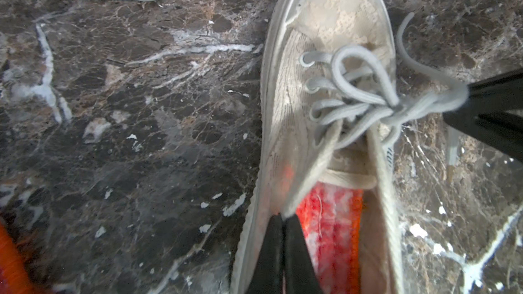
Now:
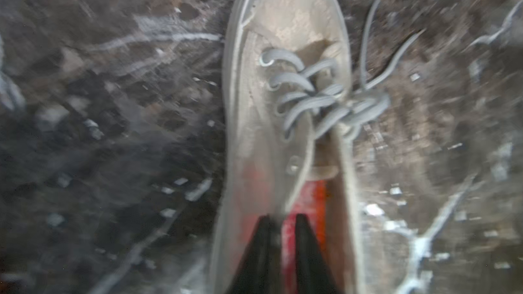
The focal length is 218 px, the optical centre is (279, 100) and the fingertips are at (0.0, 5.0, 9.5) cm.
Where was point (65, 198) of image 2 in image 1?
[108, 210]
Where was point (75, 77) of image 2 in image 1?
[115, 90]
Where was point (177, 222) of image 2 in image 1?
[212, 238]
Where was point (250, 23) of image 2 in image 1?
[294, 22]
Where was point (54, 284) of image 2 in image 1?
out of view
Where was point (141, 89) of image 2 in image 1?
[177, 101]
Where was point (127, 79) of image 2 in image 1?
[163, 92]
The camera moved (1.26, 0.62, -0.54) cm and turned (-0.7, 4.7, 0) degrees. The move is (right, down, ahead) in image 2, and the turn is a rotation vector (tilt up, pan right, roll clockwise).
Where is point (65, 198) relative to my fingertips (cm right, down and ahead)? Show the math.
In image 1: (108, 210)
Lens distortion: small, but non-square pixels can throw off triangulation
Depth ≈ 13.0 cm
Right of the camera ≈ -12.8 cm
Down from the camera ≈ 5.5 cm
From the fingertips = (right, down, depth) − fingertips = (-12.8, 5.5, 13.0) − (0.0, 5.0, 9.5) = (-12.8, 0.5, 3.5) cm
Would the fingertips close on that exact spot? no
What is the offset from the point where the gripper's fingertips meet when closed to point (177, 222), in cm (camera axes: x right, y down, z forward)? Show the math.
In image 1: (212, 238)
Lens distortion: small, but non-square pixels can throw off triangulation
Depth ≈ 14.3 cm
Right of the camera ≈ -6.7 cm
Down from the camera ≈ 7.5 cm
From the fingertips = (right, down, depth) − fingertips = (-6.7, 7.5, 14.3) − (0.0, 5.0, 9.5) = (-6.7, 2.5, 4.8) cm
Would the fingertips close on that exact spot? no
